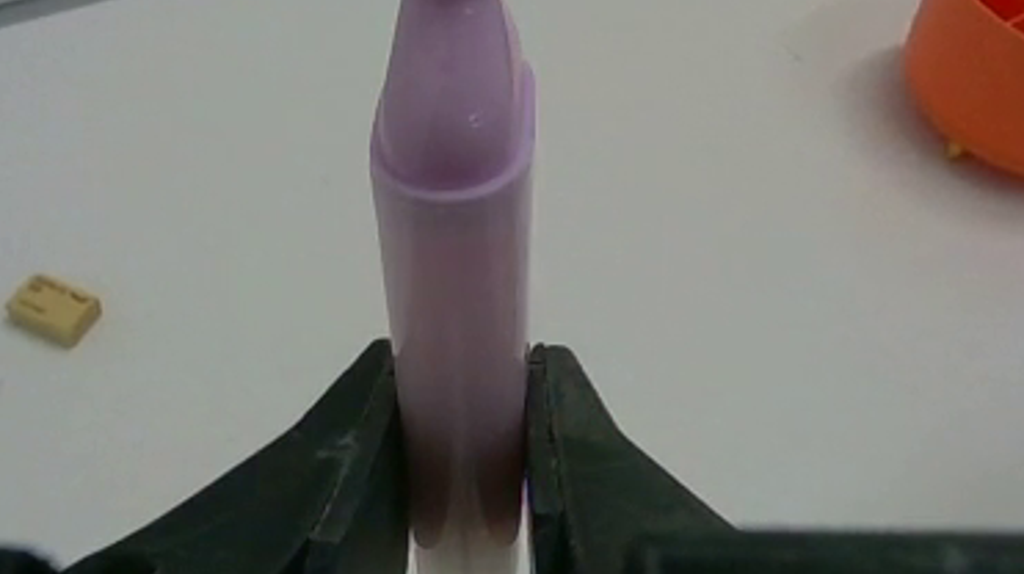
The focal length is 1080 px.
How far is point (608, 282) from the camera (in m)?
0.514
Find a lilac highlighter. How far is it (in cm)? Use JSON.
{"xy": [451, 150], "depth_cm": 9.2}
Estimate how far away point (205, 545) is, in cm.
7.9
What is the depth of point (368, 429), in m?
0.110
